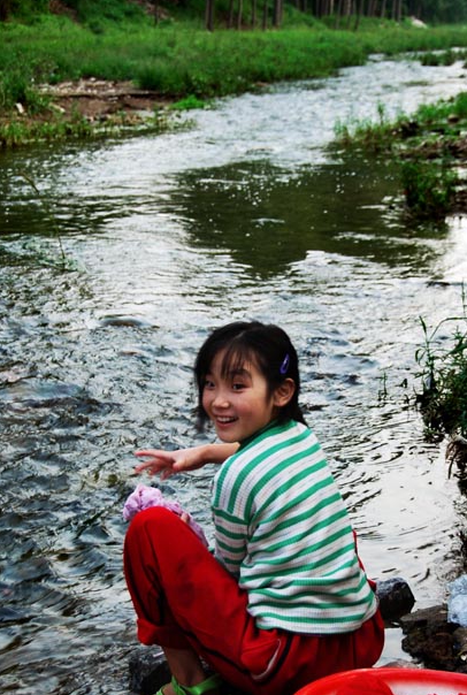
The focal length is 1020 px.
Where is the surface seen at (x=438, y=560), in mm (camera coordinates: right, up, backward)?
(823, -855, -4039)

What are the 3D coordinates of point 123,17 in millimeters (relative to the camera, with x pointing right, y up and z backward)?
(-4732, 14199, -44339)

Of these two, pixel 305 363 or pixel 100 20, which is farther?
pixel 100 20

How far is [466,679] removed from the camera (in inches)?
105

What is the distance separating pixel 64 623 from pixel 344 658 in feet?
4.24

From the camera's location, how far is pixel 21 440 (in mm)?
5426

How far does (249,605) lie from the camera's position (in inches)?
109

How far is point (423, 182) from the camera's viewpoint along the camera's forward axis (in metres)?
11.4

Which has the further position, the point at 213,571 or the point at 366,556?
the point at 366,556

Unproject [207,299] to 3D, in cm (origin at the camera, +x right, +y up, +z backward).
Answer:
(-21, 38, -813)

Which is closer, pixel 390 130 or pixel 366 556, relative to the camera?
pixel 366 556

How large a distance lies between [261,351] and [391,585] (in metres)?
1.25

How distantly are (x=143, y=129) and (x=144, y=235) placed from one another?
30.0 feet

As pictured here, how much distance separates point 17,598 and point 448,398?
2486 mm

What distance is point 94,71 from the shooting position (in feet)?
79.3

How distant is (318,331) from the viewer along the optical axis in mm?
7253

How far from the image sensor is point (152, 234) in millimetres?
10569

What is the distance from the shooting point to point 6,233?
10520 millimetres

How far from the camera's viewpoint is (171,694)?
2.97 metres

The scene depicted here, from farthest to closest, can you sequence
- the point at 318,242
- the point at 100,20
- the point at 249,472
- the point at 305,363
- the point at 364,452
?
the point at 100,20
the point at 318,242
the point at 305,363
the point at 364,452
the point at 249,472

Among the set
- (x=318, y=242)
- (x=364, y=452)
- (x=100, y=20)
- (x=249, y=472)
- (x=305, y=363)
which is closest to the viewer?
(x=249, y=472)

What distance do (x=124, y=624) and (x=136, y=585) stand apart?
914 mm

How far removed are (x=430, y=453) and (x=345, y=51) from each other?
3568 cm
